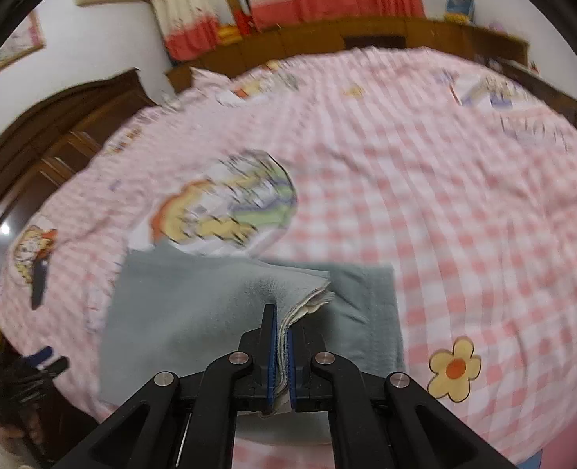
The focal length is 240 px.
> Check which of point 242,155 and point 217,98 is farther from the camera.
Point 217,98, I'd say.
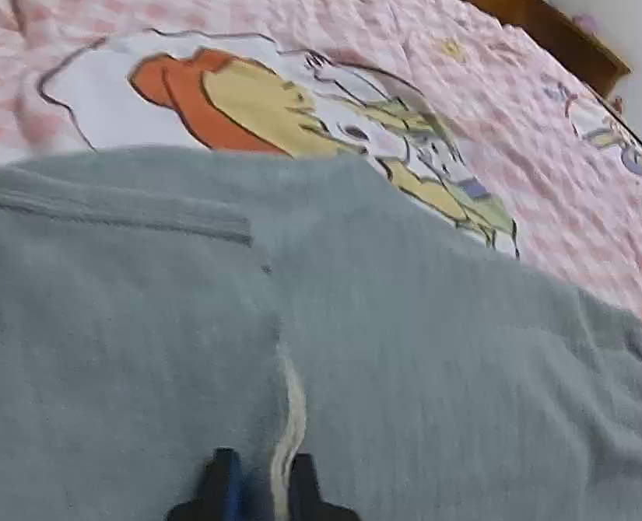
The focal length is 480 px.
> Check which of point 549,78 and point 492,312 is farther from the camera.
Point 549,78, I'd say.
